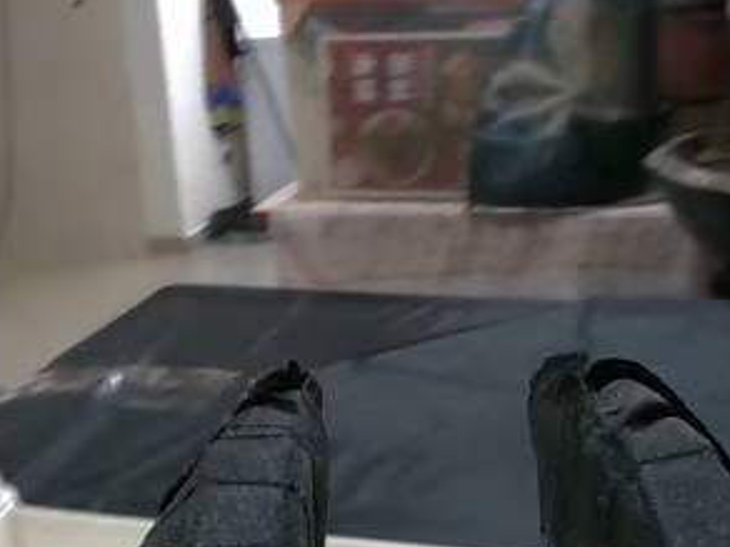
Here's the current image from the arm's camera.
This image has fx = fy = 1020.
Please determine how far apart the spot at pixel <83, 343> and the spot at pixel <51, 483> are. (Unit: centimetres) 22.9
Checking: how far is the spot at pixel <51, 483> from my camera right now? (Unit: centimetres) 54.7
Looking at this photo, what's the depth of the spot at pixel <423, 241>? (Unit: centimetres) 117.5
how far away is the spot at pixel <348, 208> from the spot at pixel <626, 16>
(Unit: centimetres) 37.8
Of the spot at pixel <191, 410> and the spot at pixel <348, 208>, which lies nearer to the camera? spot at pixel <191, 410>
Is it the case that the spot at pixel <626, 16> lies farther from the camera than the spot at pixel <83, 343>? Yes
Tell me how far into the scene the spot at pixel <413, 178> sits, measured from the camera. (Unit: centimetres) 120.1
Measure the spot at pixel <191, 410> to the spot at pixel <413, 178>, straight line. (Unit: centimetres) 62.3
